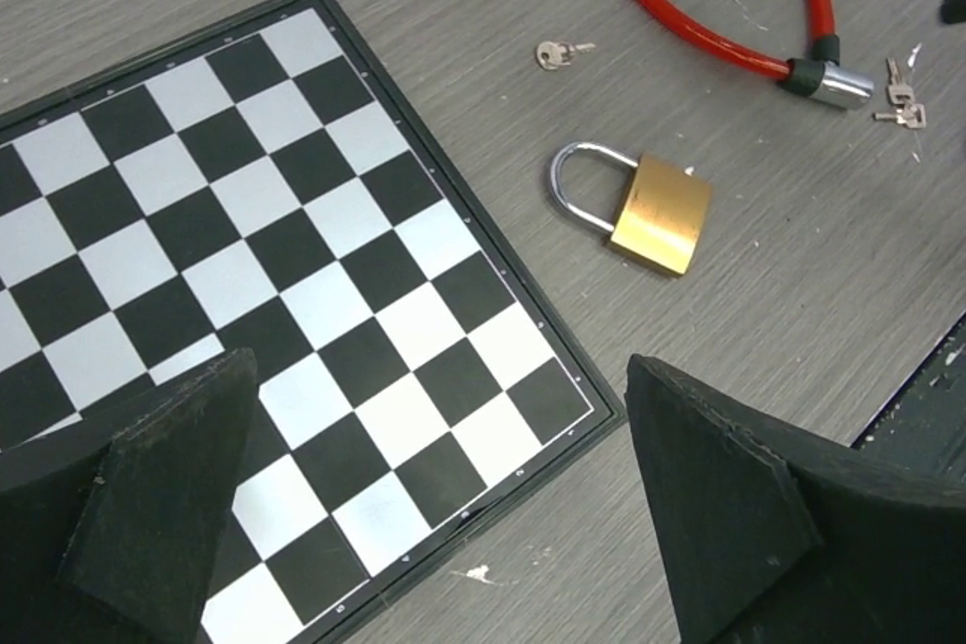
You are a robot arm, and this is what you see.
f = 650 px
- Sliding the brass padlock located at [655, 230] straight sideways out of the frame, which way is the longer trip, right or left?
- Left
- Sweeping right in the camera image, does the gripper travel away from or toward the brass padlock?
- Toward
